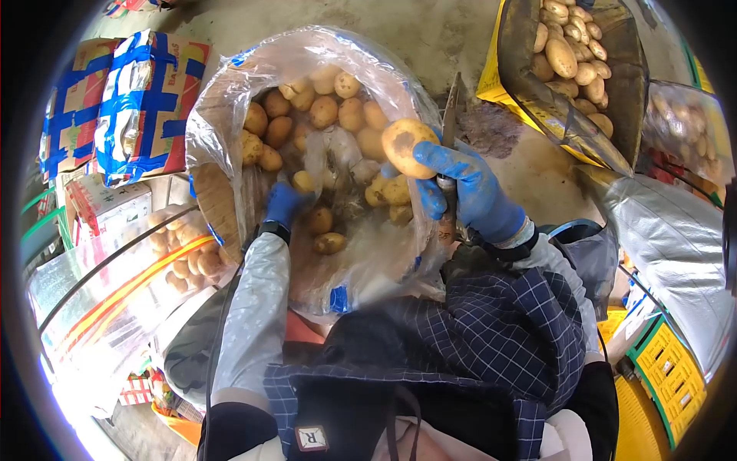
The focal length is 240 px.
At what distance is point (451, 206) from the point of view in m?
0.266

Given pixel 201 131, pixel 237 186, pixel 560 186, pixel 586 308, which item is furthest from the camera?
pixel 560 186

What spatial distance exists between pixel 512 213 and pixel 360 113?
15.13 inches

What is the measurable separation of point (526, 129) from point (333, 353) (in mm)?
667

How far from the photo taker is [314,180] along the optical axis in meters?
0.505

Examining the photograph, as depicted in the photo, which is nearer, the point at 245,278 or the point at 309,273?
the point at 245,278

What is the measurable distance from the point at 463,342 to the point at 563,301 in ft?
0.492

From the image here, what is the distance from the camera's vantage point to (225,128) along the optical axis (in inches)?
13.53

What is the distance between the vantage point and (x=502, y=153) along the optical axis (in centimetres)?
51.3

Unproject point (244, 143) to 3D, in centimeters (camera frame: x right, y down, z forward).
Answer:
(-28.5, -19.6, 40.4)

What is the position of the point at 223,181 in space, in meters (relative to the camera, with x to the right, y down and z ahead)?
(-0.314, -0.112, 0.384)

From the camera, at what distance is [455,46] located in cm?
41.4

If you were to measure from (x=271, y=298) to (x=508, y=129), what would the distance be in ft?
1.985

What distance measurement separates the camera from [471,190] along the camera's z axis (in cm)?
21.7

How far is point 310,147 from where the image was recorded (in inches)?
18.98

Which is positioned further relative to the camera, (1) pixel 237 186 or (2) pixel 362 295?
(1) pixel 237 186

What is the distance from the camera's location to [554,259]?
24.3 centimetres

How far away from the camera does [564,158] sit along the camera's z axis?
1.602ft

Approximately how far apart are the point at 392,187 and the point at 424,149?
26.0 cm

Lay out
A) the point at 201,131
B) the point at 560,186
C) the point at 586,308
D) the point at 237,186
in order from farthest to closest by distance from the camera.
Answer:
the point at 560,186 > the point at 237,186 > the point at 201,131 > the point at 586,308

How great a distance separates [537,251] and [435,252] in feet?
0.607

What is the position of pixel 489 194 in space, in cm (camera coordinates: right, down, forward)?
(10.6, -4.2, 21.5)
